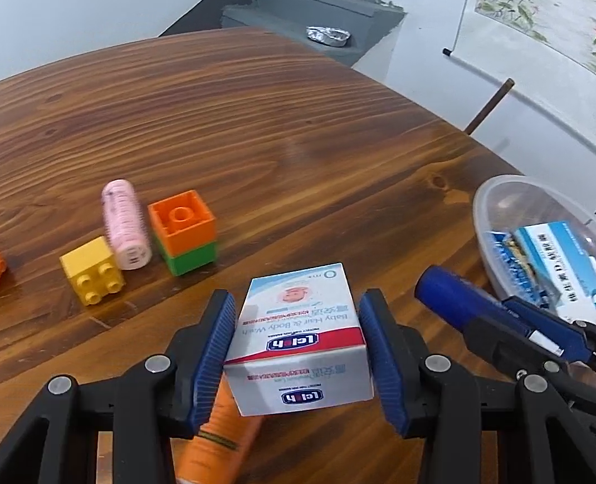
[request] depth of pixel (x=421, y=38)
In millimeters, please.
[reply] 1207 mm
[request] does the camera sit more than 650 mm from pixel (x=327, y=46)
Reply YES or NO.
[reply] YES
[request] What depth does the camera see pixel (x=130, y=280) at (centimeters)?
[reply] 20.9 cm
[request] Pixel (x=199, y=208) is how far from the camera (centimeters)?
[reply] 20.6 cm
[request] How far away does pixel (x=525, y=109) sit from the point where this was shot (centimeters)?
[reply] 98.1 cm
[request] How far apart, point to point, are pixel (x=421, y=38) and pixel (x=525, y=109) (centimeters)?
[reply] 54.7 cm
